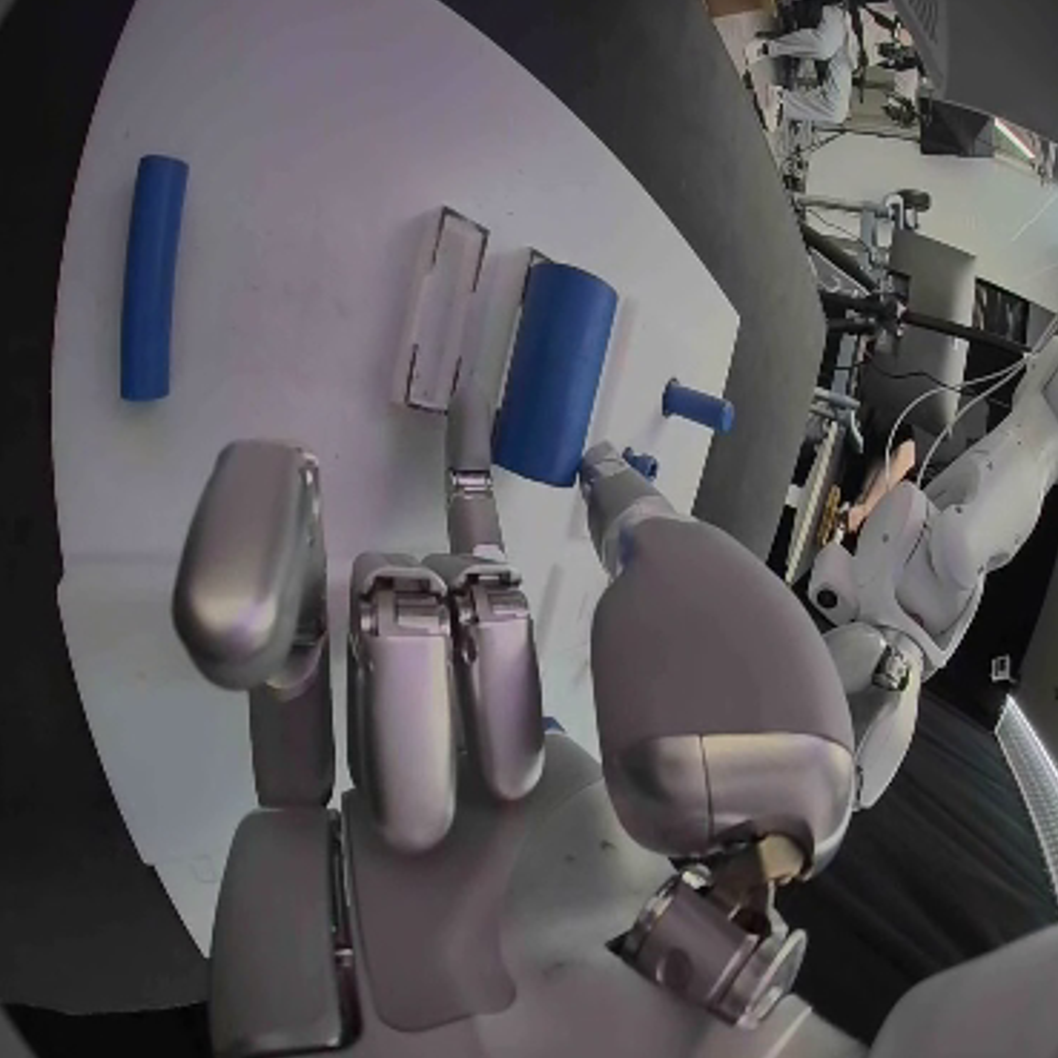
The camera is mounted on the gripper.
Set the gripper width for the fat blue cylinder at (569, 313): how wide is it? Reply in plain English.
To grasp the fat blue cylinder at (569, 313), the gripper must open about 29 mm.

